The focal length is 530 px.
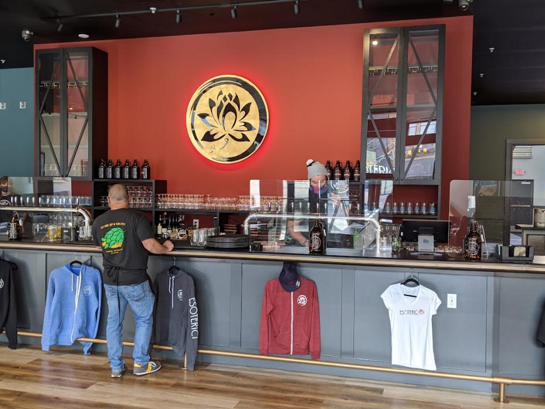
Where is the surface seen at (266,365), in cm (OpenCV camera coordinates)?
(-5, 136, 446)

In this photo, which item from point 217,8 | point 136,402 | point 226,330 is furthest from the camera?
point 217,8

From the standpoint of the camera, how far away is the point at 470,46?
230 inches

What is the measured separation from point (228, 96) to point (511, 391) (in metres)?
4.53

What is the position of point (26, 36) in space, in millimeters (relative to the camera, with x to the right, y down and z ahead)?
(-3055, -2083, 6538)

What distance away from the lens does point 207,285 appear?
4543 mm

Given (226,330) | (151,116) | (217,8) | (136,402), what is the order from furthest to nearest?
(151,116)
(217,8)
(226,330)
(136,402)

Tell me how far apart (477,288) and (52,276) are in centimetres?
361

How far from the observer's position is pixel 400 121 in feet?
18.7

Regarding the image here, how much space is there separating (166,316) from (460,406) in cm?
240

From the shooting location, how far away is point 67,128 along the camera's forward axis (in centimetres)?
678

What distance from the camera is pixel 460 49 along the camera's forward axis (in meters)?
5.85

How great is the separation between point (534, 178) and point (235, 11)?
36.0 ft

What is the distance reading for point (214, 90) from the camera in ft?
22.1

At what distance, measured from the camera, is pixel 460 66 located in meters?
5.89

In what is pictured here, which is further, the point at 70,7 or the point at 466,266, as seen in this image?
the point at 70,7

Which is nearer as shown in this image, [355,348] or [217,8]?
[355,348]

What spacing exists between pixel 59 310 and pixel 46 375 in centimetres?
63

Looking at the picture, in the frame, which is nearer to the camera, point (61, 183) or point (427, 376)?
point (427, 376)

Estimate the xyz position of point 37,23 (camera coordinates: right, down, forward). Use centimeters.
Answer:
(-285, -219, 638)

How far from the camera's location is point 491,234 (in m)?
4.55

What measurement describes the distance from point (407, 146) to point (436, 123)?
378mm

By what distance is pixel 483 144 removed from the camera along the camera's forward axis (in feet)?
37.4
